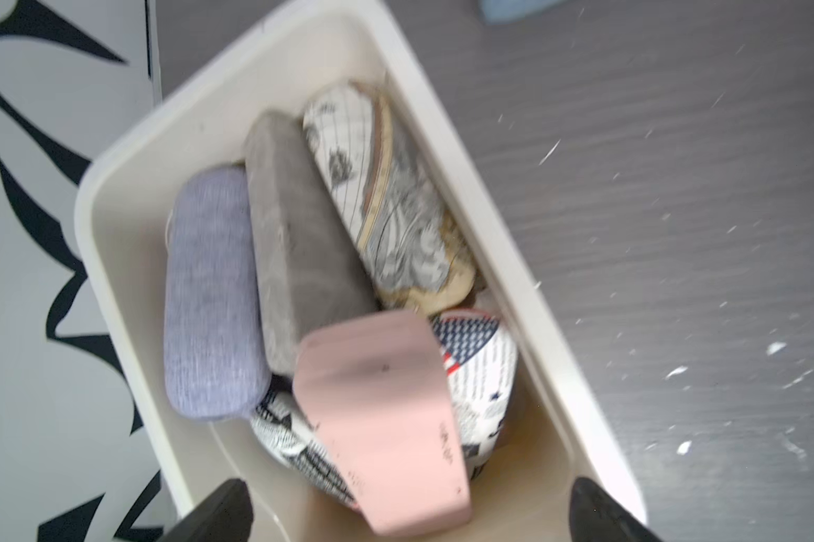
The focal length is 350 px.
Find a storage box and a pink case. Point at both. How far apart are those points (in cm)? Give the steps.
Storage box: pixel (302, 55), depth ≈ 20.1 cm
Pink case: pixel (371, 391), depth ≈ 15.7 cm
Offset across the image ≈ 17.4 cm
Depth offset = 20.1 - 15.7 = 4.4 cm
Straight-line distance = √(offset across the image² + depth offset²) = √(17.4² + 4.4²) = 17.9 cm
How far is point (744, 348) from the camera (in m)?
0.29
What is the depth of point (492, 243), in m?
0.17
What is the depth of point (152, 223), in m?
0.25
